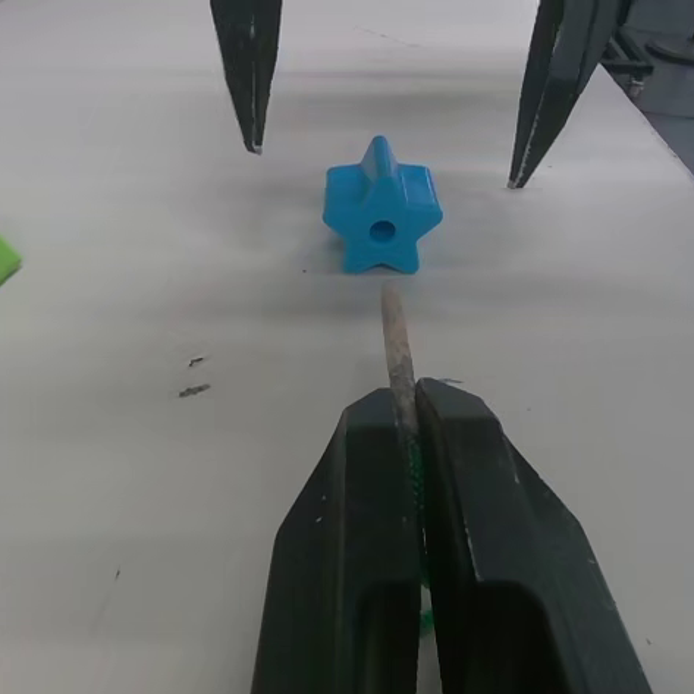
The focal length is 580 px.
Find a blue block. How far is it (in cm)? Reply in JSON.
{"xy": [382, 206], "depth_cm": 15.8}
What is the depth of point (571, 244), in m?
0.18
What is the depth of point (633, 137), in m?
0.24
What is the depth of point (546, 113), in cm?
14.9
